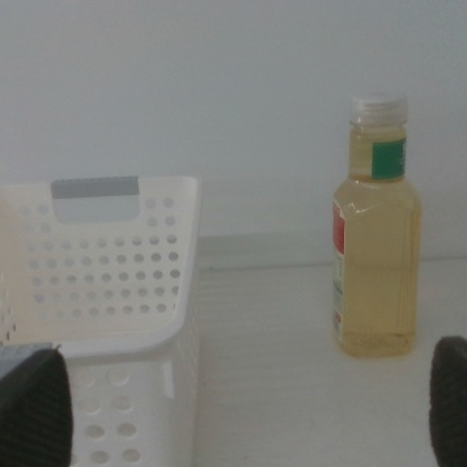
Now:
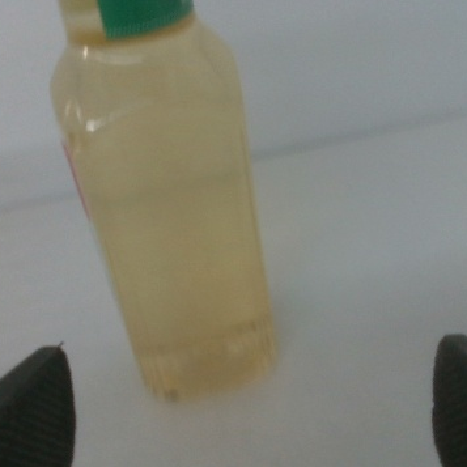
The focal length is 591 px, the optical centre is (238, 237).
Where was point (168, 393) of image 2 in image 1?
[351, 360]
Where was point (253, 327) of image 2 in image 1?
[404, 327]
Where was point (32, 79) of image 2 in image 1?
[271, 194]
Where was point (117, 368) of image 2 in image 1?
[320, 347]
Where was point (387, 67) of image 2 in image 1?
out of view
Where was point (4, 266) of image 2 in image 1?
[241, 295]
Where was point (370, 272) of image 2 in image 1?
[466, 323]
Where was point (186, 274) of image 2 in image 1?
[379, 288]
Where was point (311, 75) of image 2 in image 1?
[433, 213]
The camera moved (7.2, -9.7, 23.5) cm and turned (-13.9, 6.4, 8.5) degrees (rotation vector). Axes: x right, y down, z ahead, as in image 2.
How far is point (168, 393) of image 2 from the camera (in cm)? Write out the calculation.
Match in image 1: (351, 360)
Lens distortion: small
Without the rotation = (351, 360) rotated by (13.9, -6.4, -8.5) degrees = (288, 202)
Parallax in y = 202 - 393 = -191 px
Pixels from centre = 202 - 237 = -35 px
Depth = (focal length * move down - pixels from centre * move ahead) / parallax = (591 * (-9.7) - (-35) * 23.5) / (-191) = (-5732.7 - (-822.5)) / (-191) = -4910.2 / (-191) = 25.7 cm
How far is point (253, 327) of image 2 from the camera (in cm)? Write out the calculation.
Match in image 1: (404, 327)
Lens distortion: small
Without the rotation = (404, 327) rotated by (13.9, -6.4, -8.5) degrees = (335, 163)
Parallax in y = 163 - 327 = -164 px
Pixels from centre = 163 - 237 = -74 px
Depth = (focal length * move down - pixels from centre * move ahead) / parallax = (591 * (-9.7) - (-74) * 23.5) / (-164) = (-5732.7 - (-1739)) / (-164) = -3993.7 / (-164) = 24.4 cm
